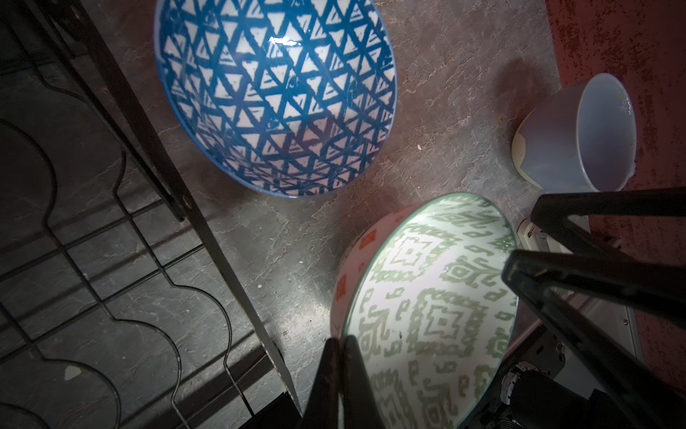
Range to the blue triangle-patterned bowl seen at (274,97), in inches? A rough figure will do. Approximately 6 inches.
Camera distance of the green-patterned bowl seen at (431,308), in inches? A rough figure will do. Approximately 7 inches.
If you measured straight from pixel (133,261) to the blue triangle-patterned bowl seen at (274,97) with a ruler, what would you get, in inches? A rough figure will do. Approximately 6 inches.
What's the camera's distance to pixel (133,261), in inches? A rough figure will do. Approximately 7 inches.
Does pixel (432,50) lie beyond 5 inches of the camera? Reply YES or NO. YES.
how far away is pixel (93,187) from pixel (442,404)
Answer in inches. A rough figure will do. Approximately 10 inches.
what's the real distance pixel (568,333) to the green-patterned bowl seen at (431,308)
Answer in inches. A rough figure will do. Approximately 3 inches.
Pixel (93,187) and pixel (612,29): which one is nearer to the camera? Pixel (93,187).
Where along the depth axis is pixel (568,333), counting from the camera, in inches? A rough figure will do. Approximately 4 inches.
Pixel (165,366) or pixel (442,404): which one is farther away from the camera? Pixel (165,366).
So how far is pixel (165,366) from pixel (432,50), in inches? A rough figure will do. Approximately 14 inches.
